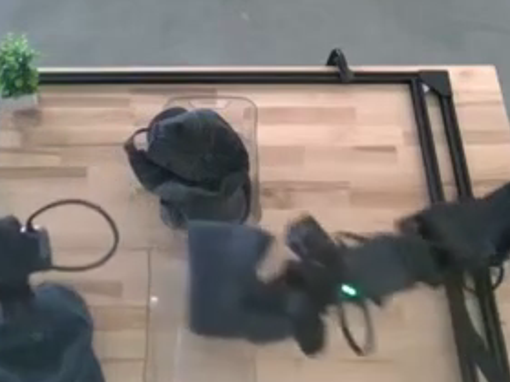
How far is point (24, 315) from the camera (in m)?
0.746
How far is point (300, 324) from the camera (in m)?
0.609
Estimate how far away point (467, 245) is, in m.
0.620
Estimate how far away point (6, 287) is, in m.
0.777
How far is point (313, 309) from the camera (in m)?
0.611
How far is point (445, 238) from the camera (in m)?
0.627
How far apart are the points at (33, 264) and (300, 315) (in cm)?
35.7
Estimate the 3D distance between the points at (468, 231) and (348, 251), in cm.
13.1
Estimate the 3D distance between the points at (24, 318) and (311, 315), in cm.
36.5
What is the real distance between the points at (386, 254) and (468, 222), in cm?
12.4
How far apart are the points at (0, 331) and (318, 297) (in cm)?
39.3
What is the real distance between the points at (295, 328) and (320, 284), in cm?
7.4
